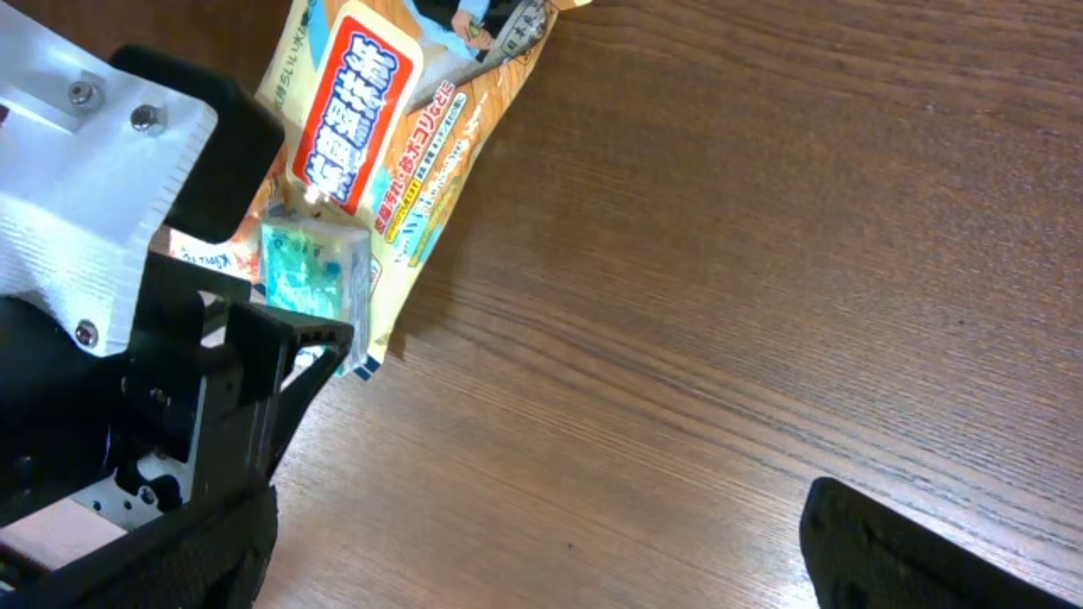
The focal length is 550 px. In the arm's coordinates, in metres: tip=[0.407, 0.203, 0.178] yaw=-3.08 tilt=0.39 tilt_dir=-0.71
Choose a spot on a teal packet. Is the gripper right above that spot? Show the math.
Teal packet: pixel (317, 252)
Going straight down, the gripper lands at: (644, 316)
Gap right in the picture: about -0.147 m
Gap up in the picture: about 0.031 m
Picture right, in the arm's axes = (cos(yaw), sin(yaw)) = (cos(-3.08), sin(-3.08)) = (-0.998, -0.062)
Picture up, in the arm's axes = (-sin(yaw), cos(yaw)) = (0.062, -0.998)
Move = gap right * picture right + gap up * picture up = -0.147 * (-0.998, -0.062) + 0.031 * (0.062, -0.998) = (0.149, -0.022) m
Target = tip + move = (0.407, 0.203) + (0.149, -0.022) = (0.556, 0.181) m
Length of the move = sqrt(0.149^2 + (-0.022)^2) = 0.151 m
Lined up (within 0.02 m)? 0.151 >= 0.02, so no
